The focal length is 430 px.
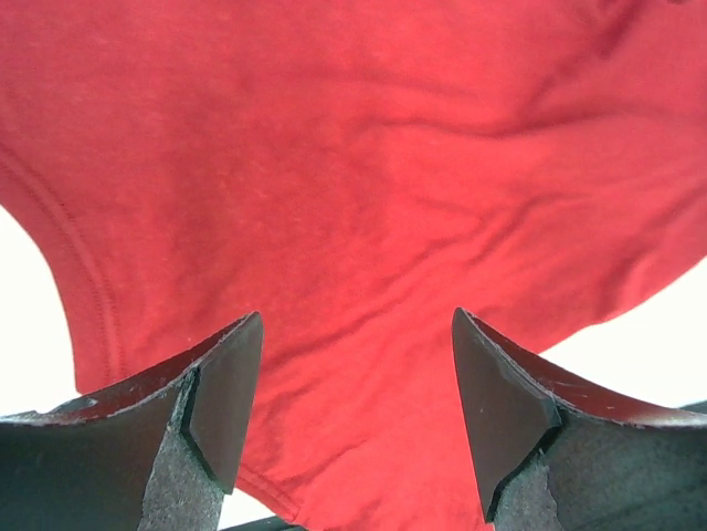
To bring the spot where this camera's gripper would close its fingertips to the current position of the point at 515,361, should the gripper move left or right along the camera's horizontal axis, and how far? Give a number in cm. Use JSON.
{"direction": "right", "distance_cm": 3.6}

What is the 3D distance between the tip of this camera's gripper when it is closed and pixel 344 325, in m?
0.16

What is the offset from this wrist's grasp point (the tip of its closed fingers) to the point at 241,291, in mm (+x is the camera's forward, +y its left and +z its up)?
(128, 74, 3)

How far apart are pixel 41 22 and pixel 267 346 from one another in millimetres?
215

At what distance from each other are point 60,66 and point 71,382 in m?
0.17

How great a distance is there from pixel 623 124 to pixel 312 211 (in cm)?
29.4

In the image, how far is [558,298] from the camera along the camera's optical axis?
0.38m

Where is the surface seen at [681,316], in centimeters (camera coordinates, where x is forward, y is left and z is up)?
(45.8, -34.3, -5.3)

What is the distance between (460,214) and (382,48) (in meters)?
0.13

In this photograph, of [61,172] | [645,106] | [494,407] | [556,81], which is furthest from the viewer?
[645,106]

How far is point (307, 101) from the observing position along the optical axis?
0.893 ft

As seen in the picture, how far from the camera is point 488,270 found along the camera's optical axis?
34.9 centimetres

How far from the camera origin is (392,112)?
29.5 cm

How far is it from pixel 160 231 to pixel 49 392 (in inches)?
4.37

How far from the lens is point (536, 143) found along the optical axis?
1.133ft

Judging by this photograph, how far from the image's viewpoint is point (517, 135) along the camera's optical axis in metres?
0.34

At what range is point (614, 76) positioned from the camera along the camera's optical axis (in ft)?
1.20

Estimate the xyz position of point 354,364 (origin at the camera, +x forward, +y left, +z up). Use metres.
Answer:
(0.317, 0.004, -0.071)

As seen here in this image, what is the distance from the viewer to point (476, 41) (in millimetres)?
310

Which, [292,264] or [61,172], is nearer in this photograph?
[61,172]

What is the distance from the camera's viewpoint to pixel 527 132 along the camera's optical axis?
1.114 feet

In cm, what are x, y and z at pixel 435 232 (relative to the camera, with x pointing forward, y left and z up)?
(32.4, -5.7, 2.6)

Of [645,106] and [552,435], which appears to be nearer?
[552,435]

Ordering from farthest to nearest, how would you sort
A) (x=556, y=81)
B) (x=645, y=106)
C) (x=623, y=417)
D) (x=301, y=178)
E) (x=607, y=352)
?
(x=607, y=352) → (x=645, y=106) → (x=556, y=81) → (x=301, y=178) → (x=623, y=417)

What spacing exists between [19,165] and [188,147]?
84mm

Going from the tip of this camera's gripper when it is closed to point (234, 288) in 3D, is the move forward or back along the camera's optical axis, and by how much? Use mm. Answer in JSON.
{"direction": "forward", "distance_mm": 126}

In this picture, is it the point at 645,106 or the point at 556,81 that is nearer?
the point at 556,81
